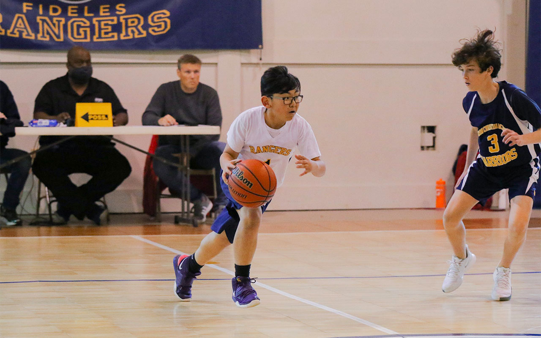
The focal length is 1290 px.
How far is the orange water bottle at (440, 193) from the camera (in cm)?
1550.8
